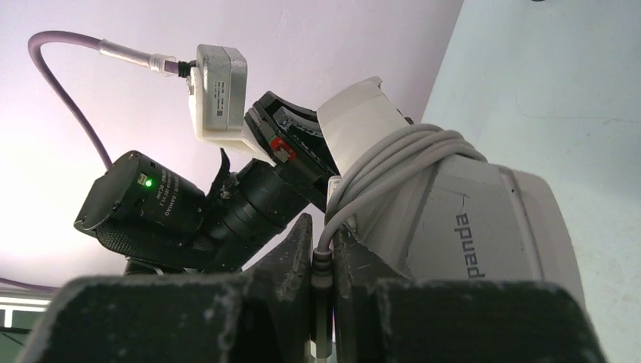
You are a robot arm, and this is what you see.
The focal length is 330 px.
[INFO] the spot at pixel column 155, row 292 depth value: 3.4 centimetres.
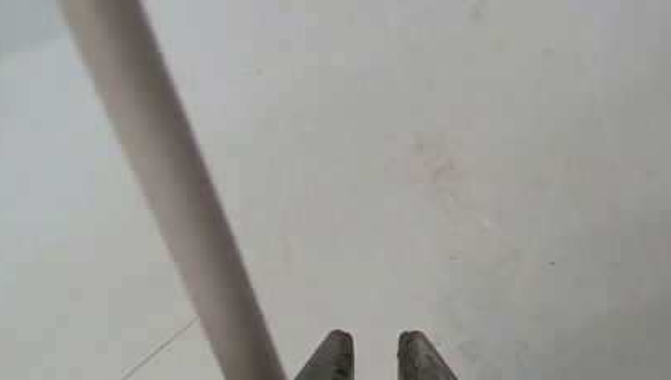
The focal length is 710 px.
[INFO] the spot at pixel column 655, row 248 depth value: 20.8 centimetres.
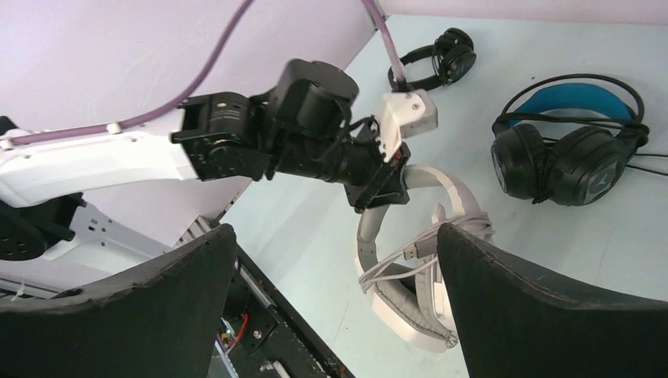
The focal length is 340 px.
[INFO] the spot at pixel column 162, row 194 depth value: 78.4 centimetres.
